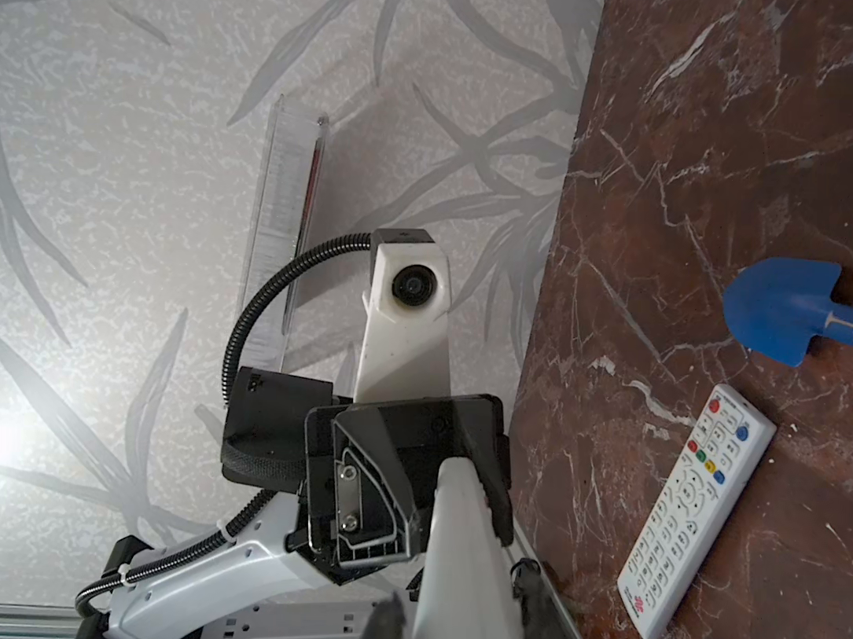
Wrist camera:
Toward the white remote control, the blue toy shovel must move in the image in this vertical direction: down.
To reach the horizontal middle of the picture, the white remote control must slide left.
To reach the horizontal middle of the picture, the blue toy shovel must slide left.
